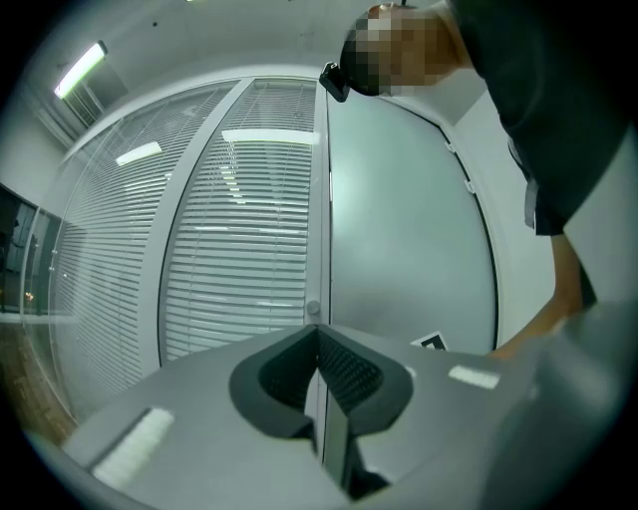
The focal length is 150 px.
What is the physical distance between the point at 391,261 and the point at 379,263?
0.128 ft

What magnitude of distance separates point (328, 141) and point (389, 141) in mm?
280

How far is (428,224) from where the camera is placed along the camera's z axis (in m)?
0.443

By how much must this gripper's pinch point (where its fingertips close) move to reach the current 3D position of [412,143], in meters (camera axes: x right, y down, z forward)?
(0.425, -0.564, 0.438)

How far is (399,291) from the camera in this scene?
1.231 ft

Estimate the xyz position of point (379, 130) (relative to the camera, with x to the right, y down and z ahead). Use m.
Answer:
(0.264, -0.541, 0.535)

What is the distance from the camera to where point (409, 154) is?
1.706ft

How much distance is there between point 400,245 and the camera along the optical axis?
408mm

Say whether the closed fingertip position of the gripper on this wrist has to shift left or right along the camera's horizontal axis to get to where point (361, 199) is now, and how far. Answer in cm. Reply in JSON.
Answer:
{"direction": "right", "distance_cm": 11.6}

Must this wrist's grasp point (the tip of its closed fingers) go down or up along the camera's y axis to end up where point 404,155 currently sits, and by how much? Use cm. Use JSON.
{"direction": "up", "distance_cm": 45.5}

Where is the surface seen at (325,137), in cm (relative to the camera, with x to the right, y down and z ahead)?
(2.1, -42.1, 47.3)

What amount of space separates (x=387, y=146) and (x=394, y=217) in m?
0.339

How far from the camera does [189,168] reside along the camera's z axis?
374mm

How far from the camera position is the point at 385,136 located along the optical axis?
52.8 cm

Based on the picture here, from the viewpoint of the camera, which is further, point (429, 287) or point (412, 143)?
point (412, 143)

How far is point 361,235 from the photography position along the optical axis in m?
0.397

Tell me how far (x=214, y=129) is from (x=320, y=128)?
421 millimetres

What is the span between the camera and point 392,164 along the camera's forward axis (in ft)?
1.591

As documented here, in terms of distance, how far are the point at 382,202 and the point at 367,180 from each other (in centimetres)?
8.8

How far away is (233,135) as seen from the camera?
1.429 ft

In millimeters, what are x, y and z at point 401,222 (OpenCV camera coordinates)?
(252, -93, 427)

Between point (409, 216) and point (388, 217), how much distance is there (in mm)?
84

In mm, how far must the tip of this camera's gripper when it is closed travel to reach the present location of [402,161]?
652
